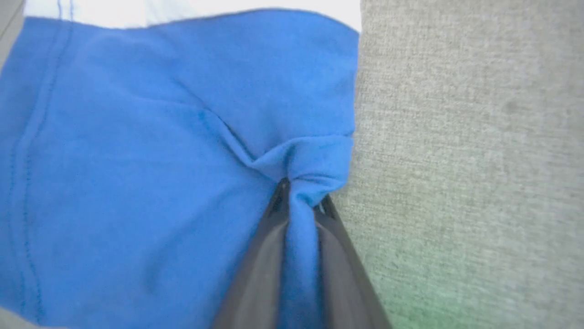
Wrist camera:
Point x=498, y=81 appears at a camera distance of 9.3 centimeters.
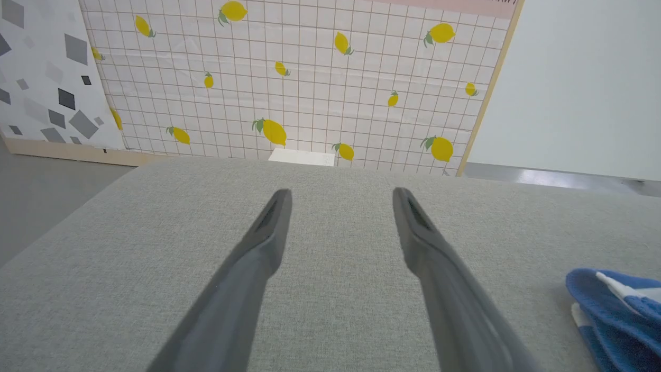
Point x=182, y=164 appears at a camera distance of 39.6 centimeters.
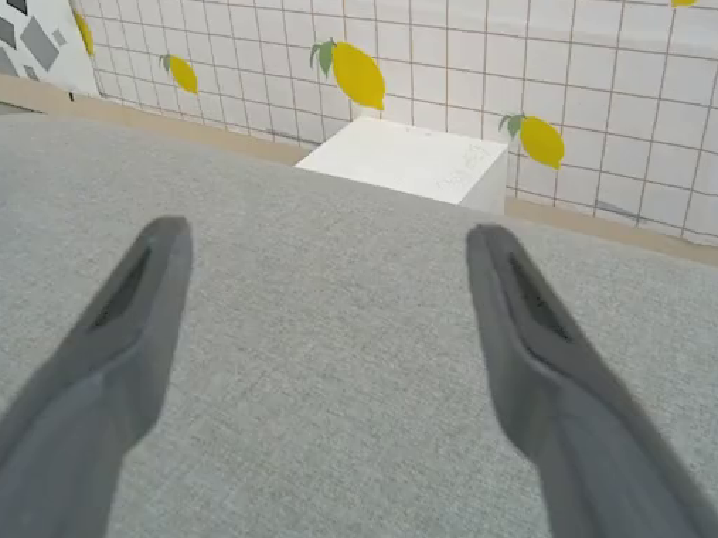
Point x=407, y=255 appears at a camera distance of 33.6 centimeters.
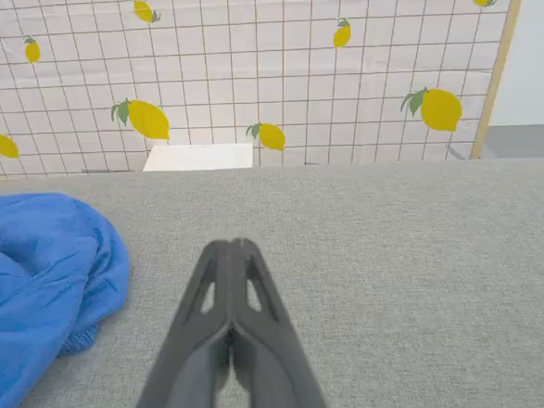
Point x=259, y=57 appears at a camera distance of 86.6 centimeters.
